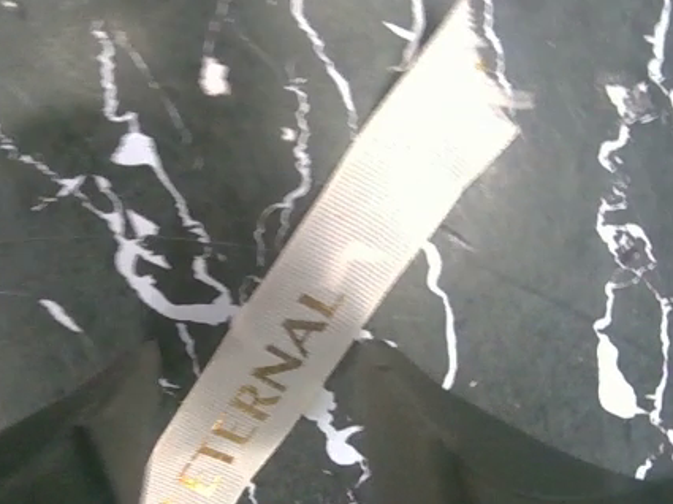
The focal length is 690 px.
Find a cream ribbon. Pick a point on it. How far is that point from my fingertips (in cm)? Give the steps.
Where the fingertips would meet: at (229, 348), depth ~ 14.9 cm
Cream ribbon: at (439, 132), depth ~ 14.1 cm
Forward = object depth - fingertip depth = 14.1 - 14.9 = -0.8 cm
Right of the fingertips ~ 4.3 cm
Down from the fingertips ~ -4.5 cm
Distance = sqrt(forward**2 + right**2 + down**2) = sqrt((-0.8)**2 + 4.3**2 + (-4.5)**2) = 6.3 cm
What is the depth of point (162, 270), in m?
0.145
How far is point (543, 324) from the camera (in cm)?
16.0
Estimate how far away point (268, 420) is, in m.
0.162
